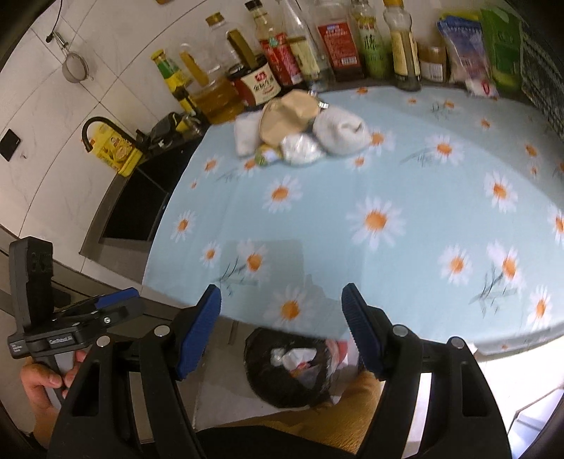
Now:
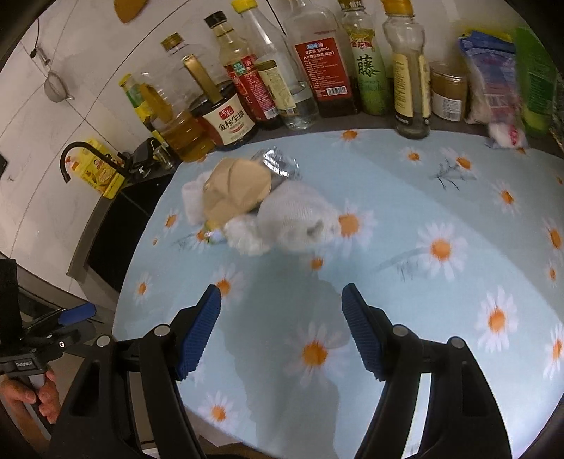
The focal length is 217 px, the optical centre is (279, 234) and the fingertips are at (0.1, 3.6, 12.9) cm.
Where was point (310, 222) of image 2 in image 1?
[355, 124]
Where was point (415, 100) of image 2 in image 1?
[408, 63]
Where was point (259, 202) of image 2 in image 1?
[313, 119]
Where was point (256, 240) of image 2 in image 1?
[313, 144]
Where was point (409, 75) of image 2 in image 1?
[403, 45]
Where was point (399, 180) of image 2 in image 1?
[405, 113]
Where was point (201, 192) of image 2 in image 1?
[258, 121]
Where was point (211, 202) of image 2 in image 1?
[270, 123]
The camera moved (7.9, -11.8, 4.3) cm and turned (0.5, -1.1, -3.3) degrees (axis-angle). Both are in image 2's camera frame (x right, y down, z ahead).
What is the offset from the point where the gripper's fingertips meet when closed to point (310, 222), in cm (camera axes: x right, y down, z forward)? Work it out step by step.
Same point in image 1: (355, 124)
Lens distortion: too large to triangulate
Estimated depth ~ 18.4 cm
Right of the camera = (x - centre x) * depth / focal length = (310 - 279) * 18.4 / 217 = 2.6 cm
Down from the camera = (y - centre y) * depth / focal length = (222 - 234) * 18.4 / 217 = -1.0 cm
From the fingertips = (right, down, depth) - fingertips = (2.6, -1.0, 18.4) - (0.1, 3.6, 12.9) = (2.5, -4.6, 5.5) cm
If I closed now, would that point be between the fingertips? no
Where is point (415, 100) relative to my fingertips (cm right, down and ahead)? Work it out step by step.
Same point in image 1: (408, 63)
Lens distortion: too large to triangulate
Estimated depth ~ 19.0 cm
Right of the camera ~ 16.7 cm
Down from the camera ~ -16.4 cm
From the fingertips = (right, down, depth) - fingertips = (16.7, -16.4, 19.0) - (0.1, 3.6, 12.9) = (16.6, -20.0, 6.1) cm
If I closed now, would that point be between the fingertips? no
